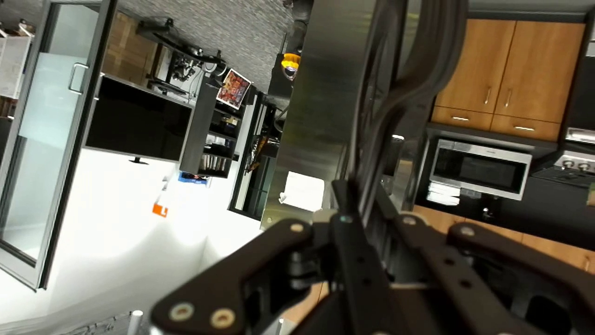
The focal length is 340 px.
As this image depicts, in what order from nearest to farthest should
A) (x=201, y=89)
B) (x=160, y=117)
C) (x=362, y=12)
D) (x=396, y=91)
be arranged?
(x=396, y=91) → (x=362, y=12) → (x=160, y=117) → (x=201, y=89)

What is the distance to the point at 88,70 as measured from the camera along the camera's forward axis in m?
2.850

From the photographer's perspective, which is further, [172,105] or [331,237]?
[172,105]

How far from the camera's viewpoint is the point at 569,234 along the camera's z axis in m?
1.920

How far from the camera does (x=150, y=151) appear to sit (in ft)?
12.514

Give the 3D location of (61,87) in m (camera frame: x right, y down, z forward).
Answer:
(-2.133, -0.719, 3.075)

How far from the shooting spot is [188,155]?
4241 millimetres

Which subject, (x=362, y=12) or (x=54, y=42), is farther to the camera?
(x=54, y=42)

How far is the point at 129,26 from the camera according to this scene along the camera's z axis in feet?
11.714

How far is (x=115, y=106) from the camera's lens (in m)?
3.360

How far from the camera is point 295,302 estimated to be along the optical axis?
0.117 m

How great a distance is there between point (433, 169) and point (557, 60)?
84.8 cm

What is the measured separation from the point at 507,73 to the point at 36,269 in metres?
3.567

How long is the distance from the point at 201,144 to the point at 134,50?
4.249 feet

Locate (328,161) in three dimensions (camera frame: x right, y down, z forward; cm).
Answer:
(18.6, -3.5, 204.8)

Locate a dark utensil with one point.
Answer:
(432,60)

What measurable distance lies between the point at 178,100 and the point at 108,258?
6.265 feet

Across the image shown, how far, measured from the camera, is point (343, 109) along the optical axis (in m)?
2.072
